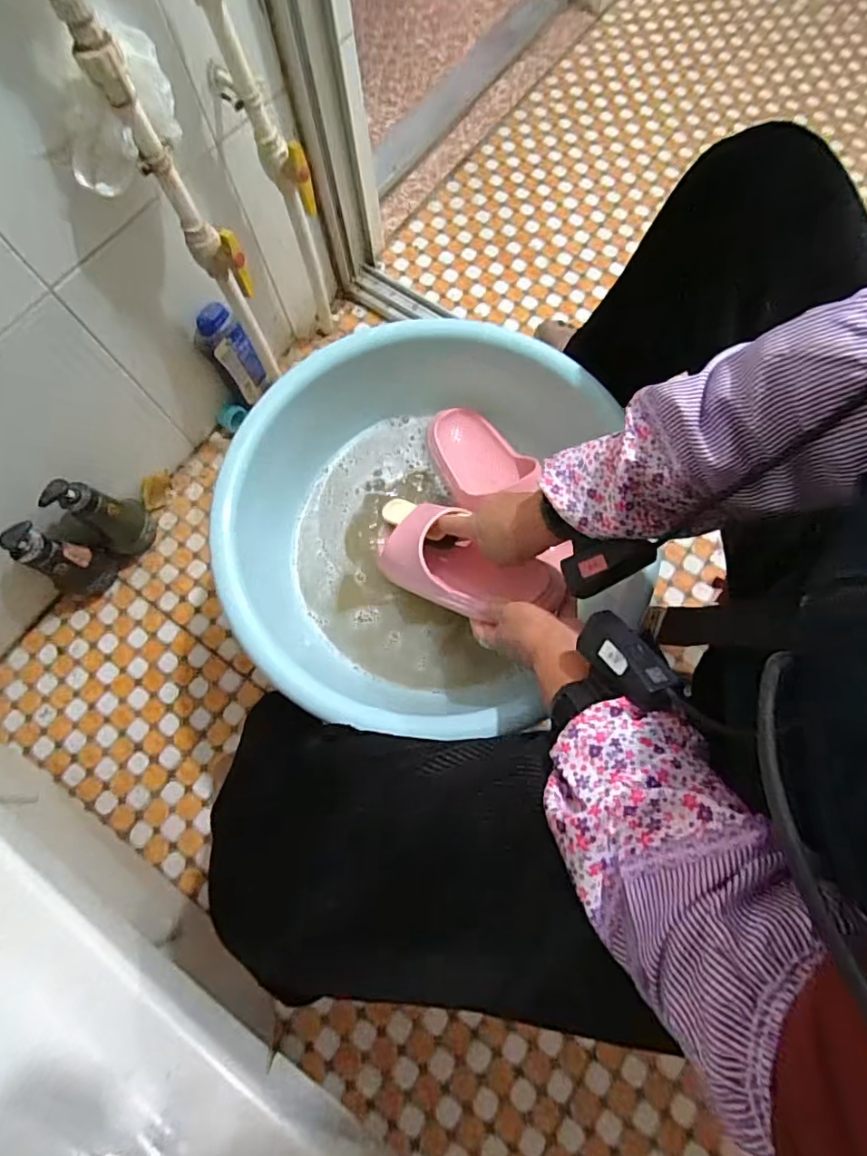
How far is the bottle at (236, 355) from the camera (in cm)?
81.4
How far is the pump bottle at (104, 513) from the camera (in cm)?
77.3
